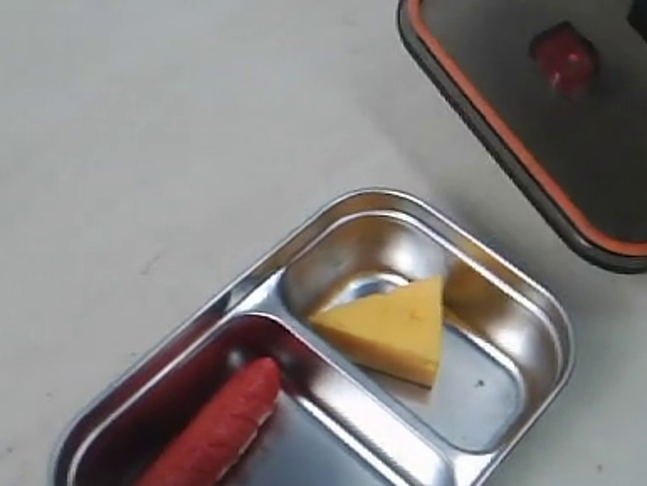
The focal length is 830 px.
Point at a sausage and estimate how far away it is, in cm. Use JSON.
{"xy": [209, 446], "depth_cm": 38.6}
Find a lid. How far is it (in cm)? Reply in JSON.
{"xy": [639, 152], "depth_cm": 51.2}
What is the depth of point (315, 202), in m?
0.49
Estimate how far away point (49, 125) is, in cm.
50.6
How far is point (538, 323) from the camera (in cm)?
40.8
